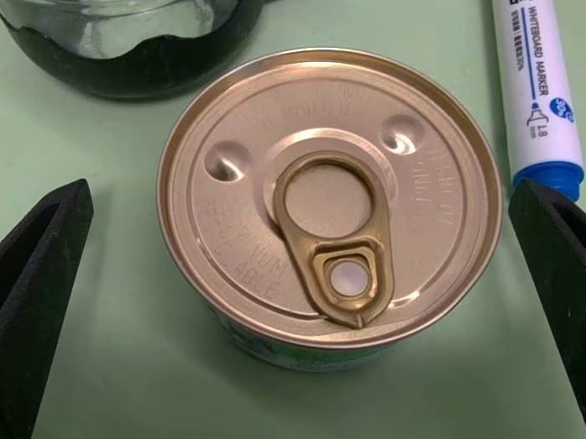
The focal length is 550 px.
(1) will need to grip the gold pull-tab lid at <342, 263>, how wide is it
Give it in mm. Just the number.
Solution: 20
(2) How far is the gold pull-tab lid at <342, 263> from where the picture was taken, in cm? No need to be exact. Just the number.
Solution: 10
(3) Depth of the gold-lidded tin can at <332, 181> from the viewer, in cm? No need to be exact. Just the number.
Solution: 11
